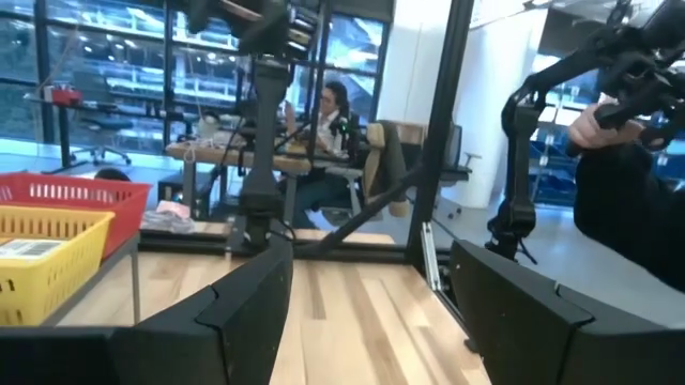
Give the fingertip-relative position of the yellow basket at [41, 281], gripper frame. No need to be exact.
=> Left by 22 cm; down by 8 cm; forward by 10 cm.
